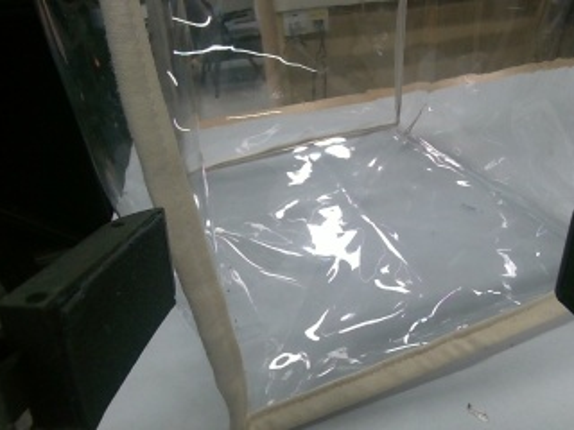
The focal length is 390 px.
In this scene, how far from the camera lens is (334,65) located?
41.8 cm

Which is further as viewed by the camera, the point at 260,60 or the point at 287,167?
the point at 260,60

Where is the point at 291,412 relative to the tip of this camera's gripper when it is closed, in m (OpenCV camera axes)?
(-0.018, 0.072, 0.034)

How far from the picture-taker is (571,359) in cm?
14.9

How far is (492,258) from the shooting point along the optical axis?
0.205 m

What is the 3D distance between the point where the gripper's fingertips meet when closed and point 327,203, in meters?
0.162

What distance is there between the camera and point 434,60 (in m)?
0.437

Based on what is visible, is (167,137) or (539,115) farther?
(539,115)

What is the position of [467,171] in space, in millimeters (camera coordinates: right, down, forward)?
(140, -34, 291)

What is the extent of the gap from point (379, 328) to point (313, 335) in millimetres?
31

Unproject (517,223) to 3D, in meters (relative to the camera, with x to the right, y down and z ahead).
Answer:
(0.143, 0.005, 0.229)

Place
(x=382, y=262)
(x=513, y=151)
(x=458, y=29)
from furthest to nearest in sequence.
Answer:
(x=458, y=29) → (x=513, y=151) → (x=382, y=262)

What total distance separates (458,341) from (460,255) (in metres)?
0.066

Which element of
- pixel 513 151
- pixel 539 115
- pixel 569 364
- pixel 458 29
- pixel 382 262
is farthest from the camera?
pixel 458 29

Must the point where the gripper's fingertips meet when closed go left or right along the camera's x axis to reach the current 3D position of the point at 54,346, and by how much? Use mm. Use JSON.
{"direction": "left", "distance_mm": 53}

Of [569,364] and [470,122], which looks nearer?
[569,364]

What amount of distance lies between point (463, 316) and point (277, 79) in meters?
0.316

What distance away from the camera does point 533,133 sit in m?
0.337

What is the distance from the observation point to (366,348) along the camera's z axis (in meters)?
0.170

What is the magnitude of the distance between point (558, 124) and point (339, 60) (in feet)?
0.748

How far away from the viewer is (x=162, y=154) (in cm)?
9.1

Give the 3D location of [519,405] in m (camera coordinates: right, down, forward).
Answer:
(0.087, 0.072, 0.137)

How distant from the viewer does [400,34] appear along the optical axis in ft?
1.367

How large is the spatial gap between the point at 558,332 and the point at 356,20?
13.93 inches

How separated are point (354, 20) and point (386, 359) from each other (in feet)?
1.181

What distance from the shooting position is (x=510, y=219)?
0.232m

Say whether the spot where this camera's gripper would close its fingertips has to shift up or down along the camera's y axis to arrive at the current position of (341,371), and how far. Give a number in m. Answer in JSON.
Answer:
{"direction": "down", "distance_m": 0.064}
